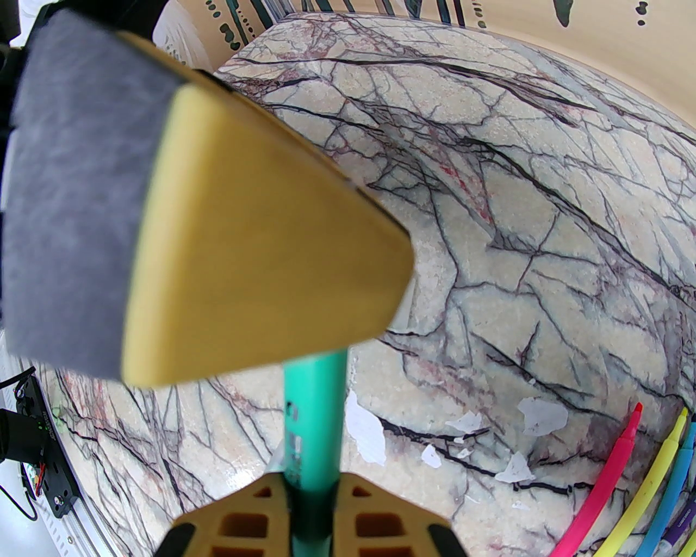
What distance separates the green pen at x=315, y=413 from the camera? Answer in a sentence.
It's about 7.5 centimetres away.
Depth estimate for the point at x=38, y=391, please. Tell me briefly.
About 35.4 centimetres from the camera.
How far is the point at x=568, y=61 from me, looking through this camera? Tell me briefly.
About 27.2 centimetres from the camera.
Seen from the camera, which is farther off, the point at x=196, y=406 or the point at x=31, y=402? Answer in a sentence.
The point at x=31, y=402 is further away.
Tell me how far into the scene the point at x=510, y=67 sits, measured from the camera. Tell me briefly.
29.5 centimetres from the camera.
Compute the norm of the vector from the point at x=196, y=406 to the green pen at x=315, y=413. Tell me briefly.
Looks like 22.4 centimetres.
